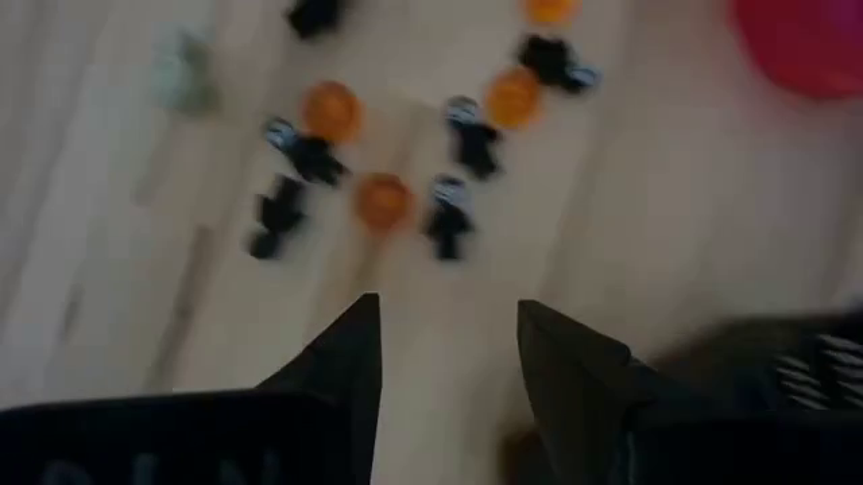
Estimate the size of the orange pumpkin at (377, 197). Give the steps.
True size ≈ 2.4 cm
Endpoints: (361, 181), (401, 221)
Apparent size = √((401 - 361)² + (221 - 181)²) = 57 px
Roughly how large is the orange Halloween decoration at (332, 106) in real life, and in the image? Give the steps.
True size ≈ 2.6 cm
Endpoints: (332, 81), (332, 142)
Apparent size = 142 - 81 = 61 px
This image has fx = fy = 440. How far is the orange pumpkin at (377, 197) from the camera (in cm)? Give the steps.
Depth = focal length · true size / apparent size = 440 · 2.4 / 57 = 18.5 cm
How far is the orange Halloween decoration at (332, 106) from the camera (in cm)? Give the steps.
Depth = focal length · true size / apparent size = 440 · 2.6 / 61 = 18.8 cm
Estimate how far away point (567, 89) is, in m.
0.192
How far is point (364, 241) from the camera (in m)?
0.185
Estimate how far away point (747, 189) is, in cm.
20.3
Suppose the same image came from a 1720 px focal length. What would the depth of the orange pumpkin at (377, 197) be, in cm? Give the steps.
Depth = focal length · true size / apparent size = 1720 · 2.4 / 57 = 72.4 cm
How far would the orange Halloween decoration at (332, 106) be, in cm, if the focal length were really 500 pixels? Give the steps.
Depth = focal length · true size / apparent size = 500 · 2.6 / 61 = 21.3 cm
